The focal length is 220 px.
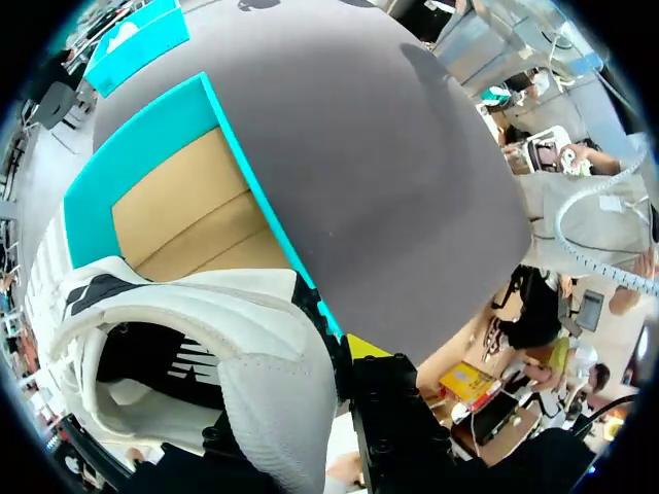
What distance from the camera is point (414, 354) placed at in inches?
14.97

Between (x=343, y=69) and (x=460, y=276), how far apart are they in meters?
0.51

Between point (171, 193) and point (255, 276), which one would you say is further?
point (171, 193)

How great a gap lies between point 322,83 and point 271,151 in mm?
191

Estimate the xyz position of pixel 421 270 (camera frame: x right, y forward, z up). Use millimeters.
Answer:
(175, 378, -33)

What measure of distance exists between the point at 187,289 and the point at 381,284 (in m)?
0.33

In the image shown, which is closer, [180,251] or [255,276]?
[255,276]

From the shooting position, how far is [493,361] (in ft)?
4.59

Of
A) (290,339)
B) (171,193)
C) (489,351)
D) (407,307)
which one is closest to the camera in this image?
(290,339)

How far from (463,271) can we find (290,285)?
417 mm

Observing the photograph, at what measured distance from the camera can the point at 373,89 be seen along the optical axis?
1.183ft

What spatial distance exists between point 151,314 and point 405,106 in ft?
1.70

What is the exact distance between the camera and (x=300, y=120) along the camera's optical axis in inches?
13.20

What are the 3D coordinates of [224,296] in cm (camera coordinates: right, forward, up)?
(-4.0, 7.7, -1.7)

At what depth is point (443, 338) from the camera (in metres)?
0.39

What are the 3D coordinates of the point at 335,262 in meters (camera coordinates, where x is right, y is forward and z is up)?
(0.012, 0.348, -0.017)

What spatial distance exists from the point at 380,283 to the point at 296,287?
26.4 cm

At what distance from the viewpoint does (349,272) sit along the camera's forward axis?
1.156 ft

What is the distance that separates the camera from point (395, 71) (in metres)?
0.37

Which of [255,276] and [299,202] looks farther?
[299,202]

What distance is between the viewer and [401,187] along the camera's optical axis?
0.37 meters

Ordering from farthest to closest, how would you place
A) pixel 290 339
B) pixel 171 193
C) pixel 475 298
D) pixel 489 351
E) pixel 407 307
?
pixel 489 351 → pixel 475 298 → pixel 407 307 → pixel 171 193 → pixel 290 339

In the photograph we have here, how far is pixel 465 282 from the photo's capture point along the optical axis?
400mm
